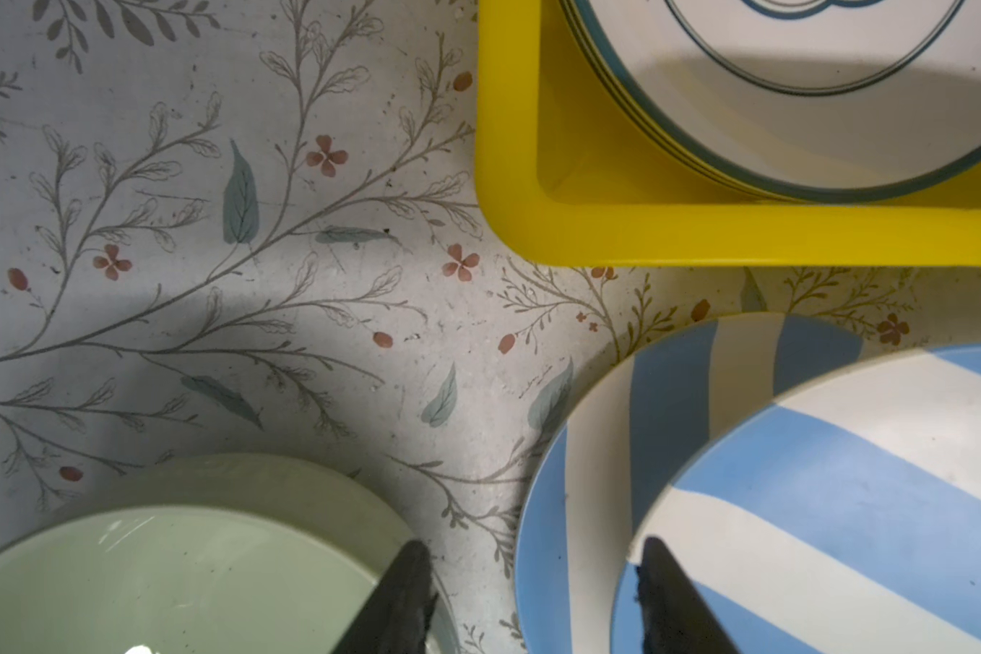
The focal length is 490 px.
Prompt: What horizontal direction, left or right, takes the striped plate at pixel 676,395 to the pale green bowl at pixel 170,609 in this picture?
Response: left

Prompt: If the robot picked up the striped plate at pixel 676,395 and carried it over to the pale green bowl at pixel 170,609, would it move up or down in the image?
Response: down

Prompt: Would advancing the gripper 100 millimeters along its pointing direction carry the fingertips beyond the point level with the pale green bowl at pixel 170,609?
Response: yes

